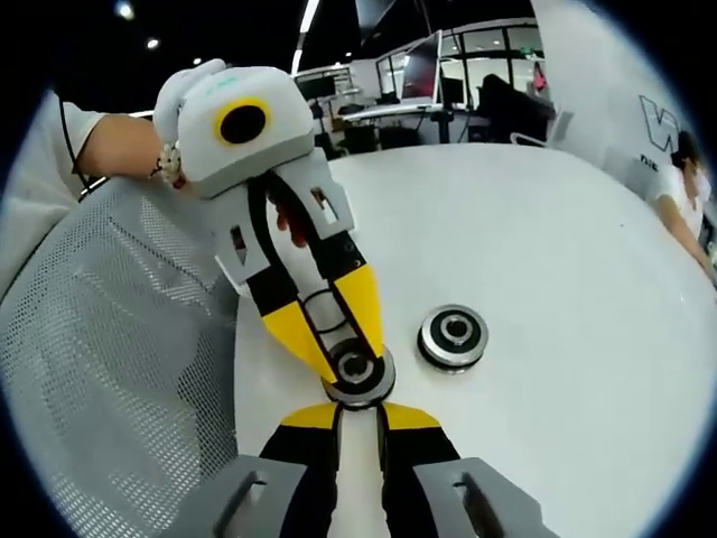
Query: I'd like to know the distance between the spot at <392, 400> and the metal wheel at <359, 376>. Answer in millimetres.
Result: Around 28 mm.
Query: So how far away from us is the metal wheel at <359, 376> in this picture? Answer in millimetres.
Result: Roughly 118 mm from the viewpoint.
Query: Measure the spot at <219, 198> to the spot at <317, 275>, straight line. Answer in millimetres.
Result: About 117 mm.
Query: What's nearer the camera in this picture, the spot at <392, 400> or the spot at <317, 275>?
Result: I'd say the spot at <392, 400>.
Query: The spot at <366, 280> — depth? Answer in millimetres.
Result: The depth is 122 mm.
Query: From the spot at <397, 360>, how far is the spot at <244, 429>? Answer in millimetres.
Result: Approximately 109 mm.
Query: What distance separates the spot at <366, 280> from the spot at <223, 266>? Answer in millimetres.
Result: ~79 mm
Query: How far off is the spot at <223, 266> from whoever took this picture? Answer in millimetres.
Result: Roughly 114 mm from the viewpoint.
